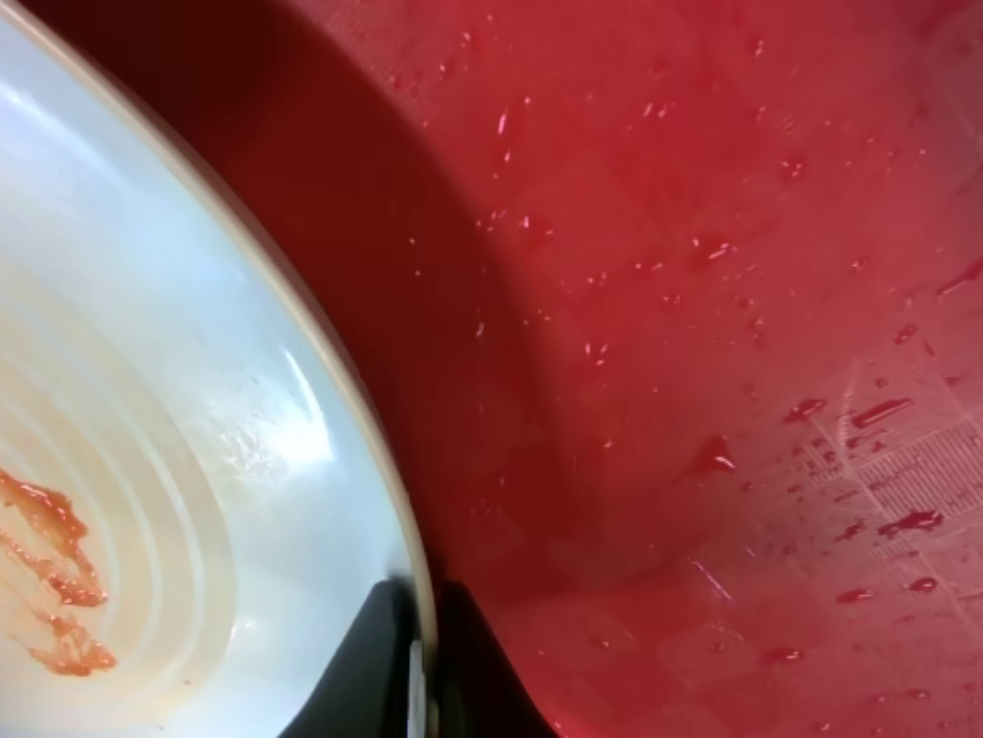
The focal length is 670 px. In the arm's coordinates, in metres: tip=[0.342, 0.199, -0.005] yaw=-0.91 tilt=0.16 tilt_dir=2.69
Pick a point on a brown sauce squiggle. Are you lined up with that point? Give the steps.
Brown sauce squiggle: pixel (39, 507)
Where the gripper would land: (423, 588)
Offset right in the image ≈ -0.059 m
Offset up in the image ≈ 0.009 m
Image right, in the arm's axes = (cos(yaw), sin(yaw)) = (cos(-0.91), sin(-0.91)) = (0.614, -0.790)
Image up, in the arm's axes = (-sin(yaw), cos(yaw)) = (0.790, 0.614)
Move = offset right · image right + offset up · image up = -0.059 · (0.614, -0.790) + 0.009 · (0.790, 0.614) = (-0.029, 0.052) m
New position = tip + move = (0.342, 0.199) + (-0.029, 0.052) = (0.313, 0.251) m
Length of the move = √((-0.029)² + 0.052²) = 0.060 m
Lined up (within 0.02 m)? 0.060 ≥ 0.02, so no
